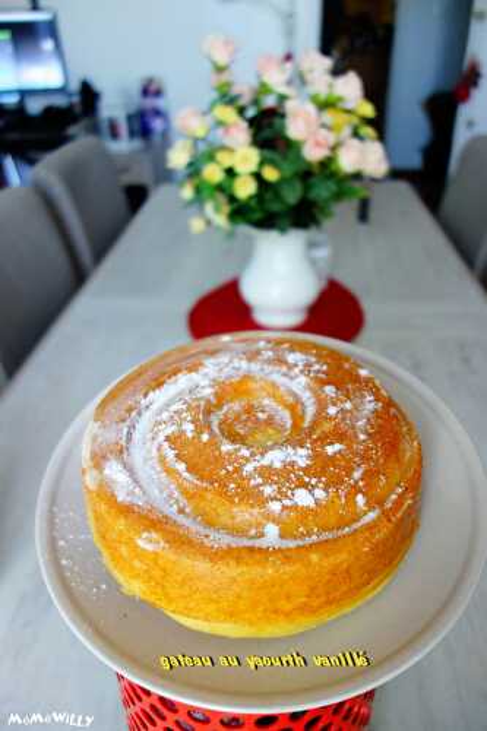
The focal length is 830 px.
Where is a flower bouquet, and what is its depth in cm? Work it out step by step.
Position in the image: (277, 165)
Edge pixels: (268, 323), (285, 57)
Size in pixels = √((285 - 268)² + (323 - 57)²) = 267 px
Actual size ≈ 46.3 cm
Depth = focal length × actual size / size in pixels = 830 × 46.3 / 267 = 143.9 cm
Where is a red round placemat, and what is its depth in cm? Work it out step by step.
Position in the image: (239, 316)
Edge pixels: (189, 313), (363, 313)
Size in pixels = 363 - 189 = 174 px
Actual size ≈ 33.9 cm
Depth = focal length × actual size / size in pixels = 830 × 33.9 / 174 = 161.7 cm
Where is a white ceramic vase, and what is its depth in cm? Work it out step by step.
Position in the image: (280, 278)
Edge pixels: (278, 326), (280, 233)
Size in pixels = √((280 - 278)² + (326 - 233)²) = 93 px
Actual size ≈ 17.3 cm
Depth = focal length × actual size / size in pixels = 830 × 17.3 / 93 = 154.4 cm
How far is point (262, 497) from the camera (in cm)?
92.5
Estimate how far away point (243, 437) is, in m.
0.993
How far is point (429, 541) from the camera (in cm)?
98.6
